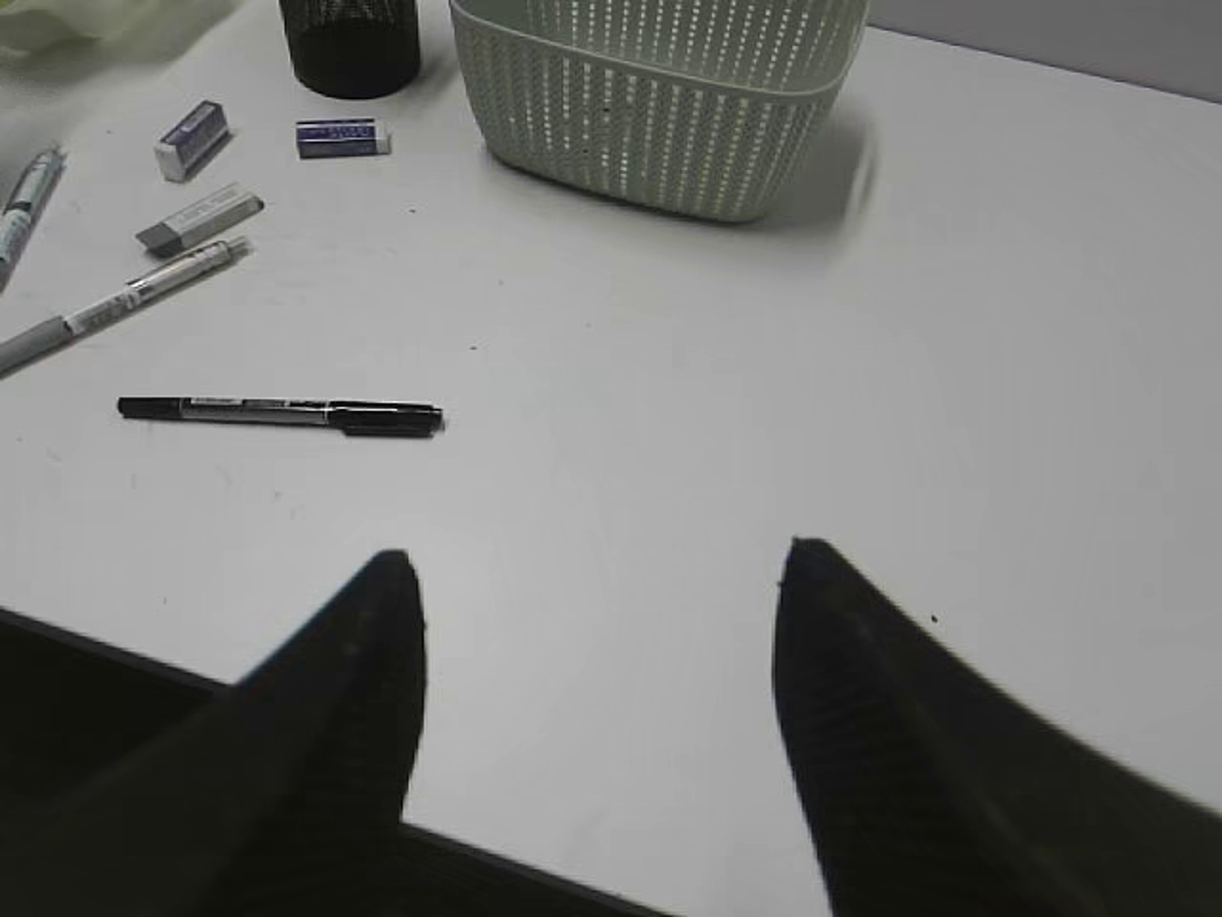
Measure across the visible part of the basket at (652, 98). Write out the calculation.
Physical size: about 18.7 cm
Opposite edges: (472, 111), (831, 111)
Size in pixels = 831 - 472 = 359 px
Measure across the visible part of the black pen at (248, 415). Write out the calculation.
Physical size: about 13.7 cm
Opposite edges: (119, 411), (443, 422)
Size in pixels = sqrt((443 - 119)^2 + (422 - 411)^2) = 324 px
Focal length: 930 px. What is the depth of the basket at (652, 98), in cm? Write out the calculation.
Depth = focal length * physical size / size in pixels = 930 * 18.7 / 359 = 48.4 cm
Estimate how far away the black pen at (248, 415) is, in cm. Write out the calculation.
Depth = focal length * physical size / size in pixels = 930 * 13.7 / 324 = 39.3 cm
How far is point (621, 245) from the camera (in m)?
0.494
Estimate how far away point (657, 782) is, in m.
0.328
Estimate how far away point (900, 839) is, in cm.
8.1
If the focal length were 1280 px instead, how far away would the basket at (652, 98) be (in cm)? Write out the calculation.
Depth = focal length * physical size / size in pixels = 1280 * 18.7 / 359 = 66.7 cm
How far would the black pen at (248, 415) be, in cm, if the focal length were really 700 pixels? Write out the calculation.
Depth = focal length * physical size / size in pixels = 700 * 13.7 / 324 = 29.6 cm
